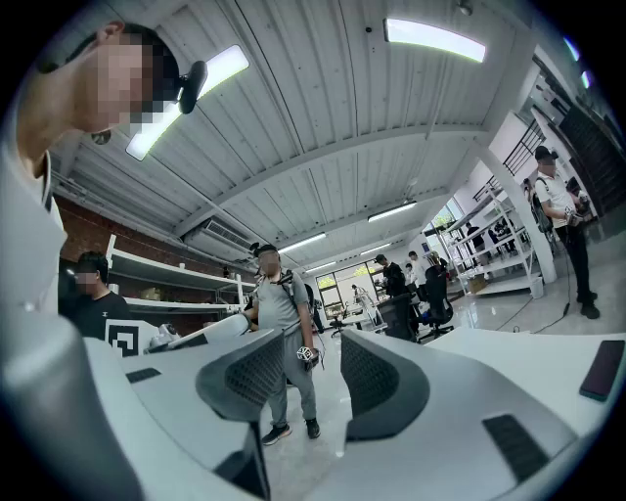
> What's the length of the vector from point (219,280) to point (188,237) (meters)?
1.01 meters
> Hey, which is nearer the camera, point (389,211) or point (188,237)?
point (188,237)
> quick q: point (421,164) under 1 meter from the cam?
no
